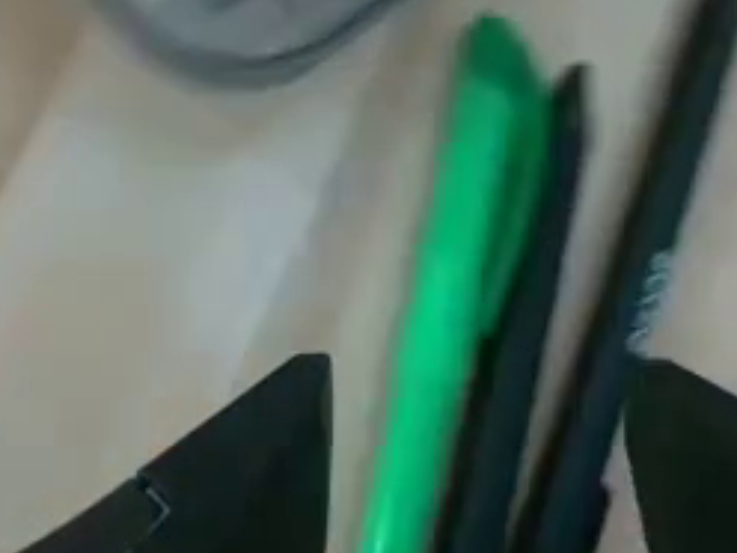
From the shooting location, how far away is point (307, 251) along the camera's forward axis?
0.158 meters

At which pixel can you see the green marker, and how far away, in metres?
[432,340], 0.160 metres

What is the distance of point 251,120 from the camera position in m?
0.156

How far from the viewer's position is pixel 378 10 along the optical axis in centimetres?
16.1

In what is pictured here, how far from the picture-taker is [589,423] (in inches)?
6.55

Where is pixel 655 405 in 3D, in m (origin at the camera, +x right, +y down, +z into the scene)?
(0.028, 0.013, 0.095)

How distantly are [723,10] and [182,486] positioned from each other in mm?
146

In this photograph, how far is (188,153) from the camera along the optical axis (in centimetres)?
15.3

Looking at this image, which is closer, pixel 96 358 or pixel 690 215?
pixel 96 358

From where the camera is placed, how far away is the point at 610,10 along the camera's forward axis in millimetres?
175

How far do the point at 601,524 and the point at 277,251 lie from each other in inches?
2.89

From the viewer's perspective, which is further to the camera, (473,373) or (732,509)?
(473,373)

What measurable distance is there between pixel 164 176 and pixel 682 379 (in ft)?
0.287

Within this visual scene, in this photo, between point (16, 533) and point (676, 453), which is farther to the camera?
point (16, 533)

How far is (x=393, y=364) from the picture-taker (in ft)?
0.527

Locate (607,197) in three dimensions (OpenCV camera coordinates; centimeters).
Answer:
(4.3, -1.4, 17.3)

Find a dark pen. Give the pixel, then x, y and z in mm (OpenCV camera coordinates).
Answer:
(521,402), at (26, 21, 163)

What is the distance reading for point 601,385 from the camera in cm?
16.7

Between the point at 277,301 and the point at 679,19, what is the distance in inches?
3.67
